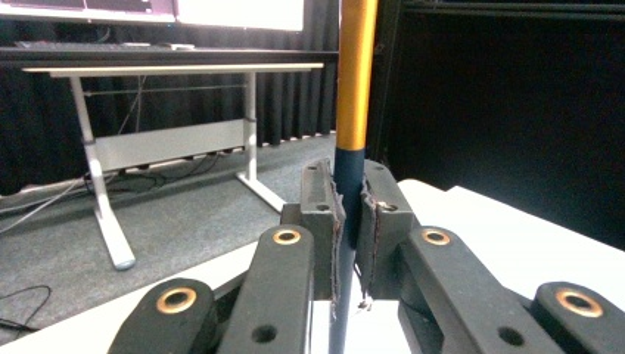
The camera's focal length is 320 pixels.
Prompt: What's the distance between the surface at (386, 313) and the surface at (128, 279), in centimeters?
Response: 115.5 cm.

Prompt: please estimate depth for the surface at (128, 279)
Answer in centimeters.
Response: 117.0 cm.

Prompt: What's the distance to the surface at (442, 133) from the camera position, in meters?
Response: 1.321 m.

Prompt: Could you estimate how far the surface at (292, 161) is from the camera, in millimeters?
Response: 2218 mm.

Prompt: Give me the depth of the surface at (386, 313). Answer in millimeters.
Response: 326 mm.

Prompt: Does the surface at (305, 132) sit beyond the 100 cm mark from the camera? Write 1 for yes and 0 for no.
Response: 1

